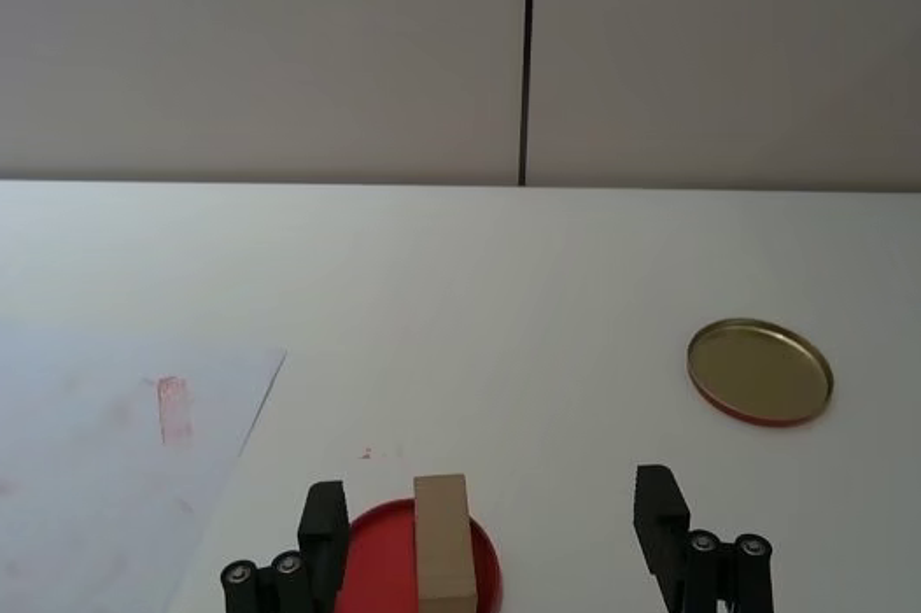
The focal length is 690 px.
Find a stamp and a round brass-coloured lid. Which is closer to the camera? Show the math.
Stamp: at (445, 556), depth: about 21.8 cm
Round brass-coloured lid: at (760, 372), depth: about 32.9 cm
Depths: 21.8 < 32.9
Answer: stamp
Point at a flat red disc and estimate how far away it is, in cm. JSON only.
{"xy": [375, 596], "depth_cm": 24.7}
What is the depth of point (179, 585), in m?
0.255
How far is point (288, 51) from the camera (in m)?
0.405
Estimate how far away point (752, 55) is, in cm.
39.2
